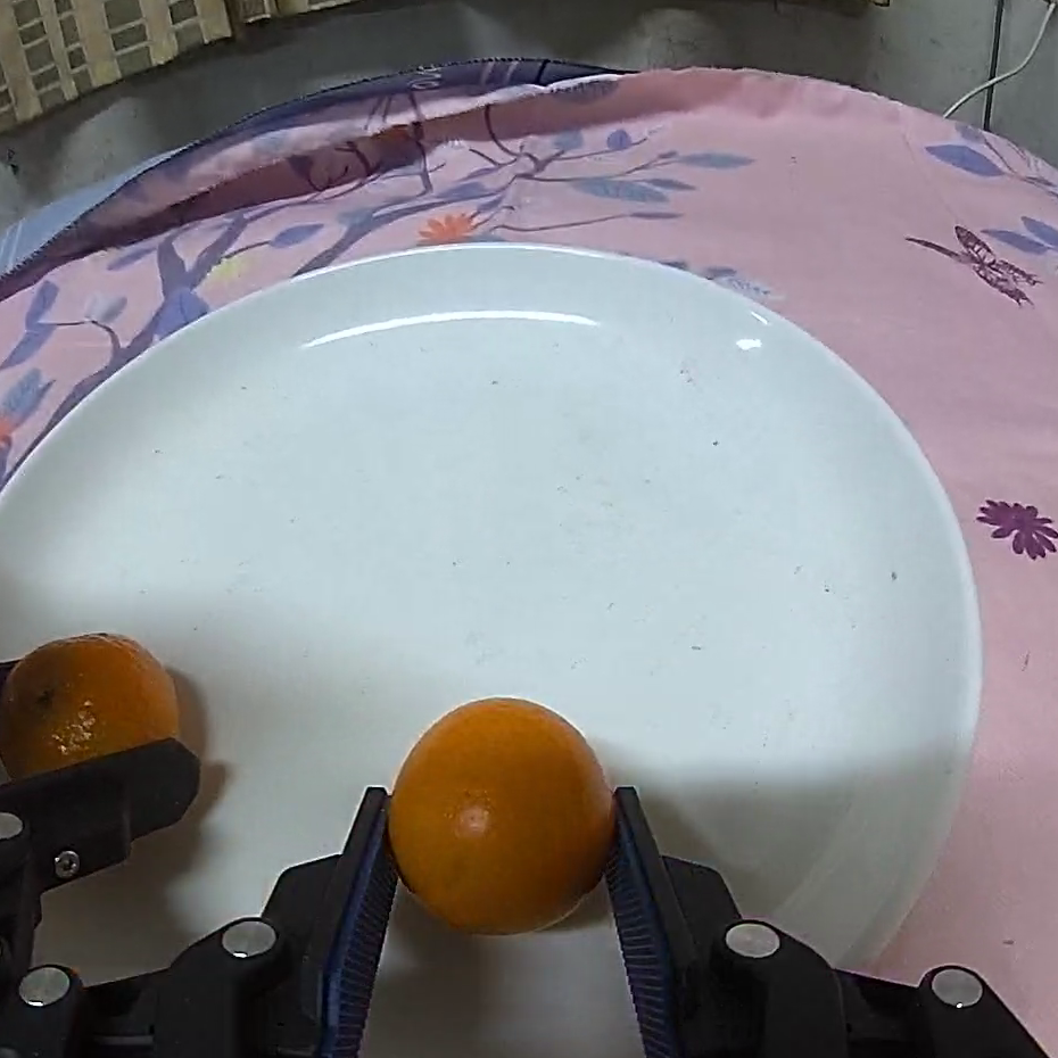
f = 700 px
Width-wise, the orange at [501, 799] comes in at 35 mm.
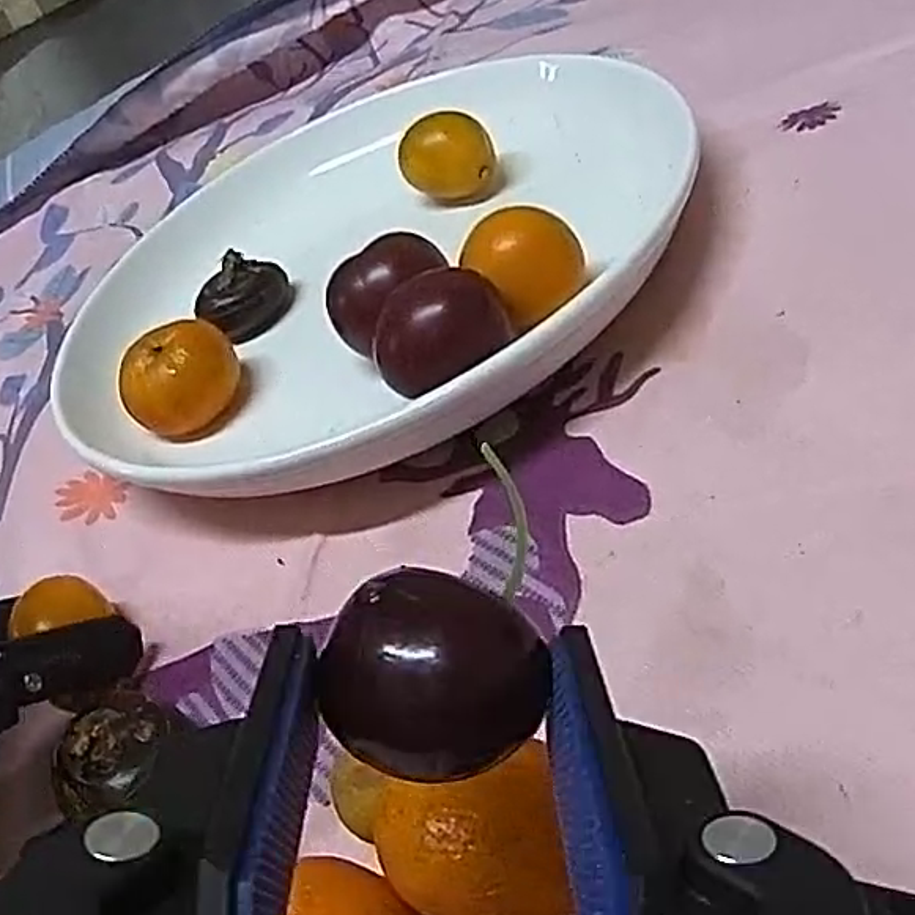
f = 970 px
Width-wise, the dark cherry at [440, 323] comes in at 39 mm.
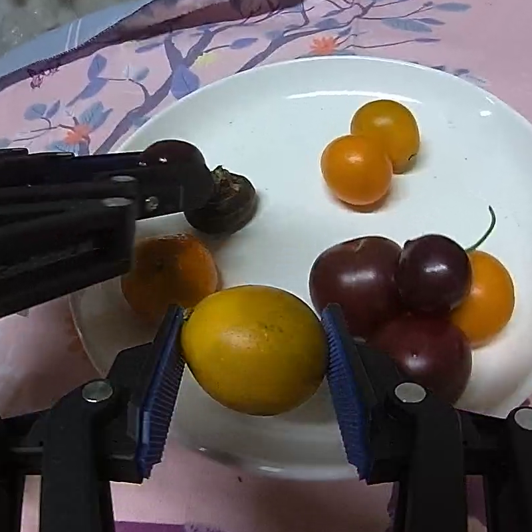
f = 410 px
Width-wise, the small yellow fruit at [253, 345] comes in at 37 mm.
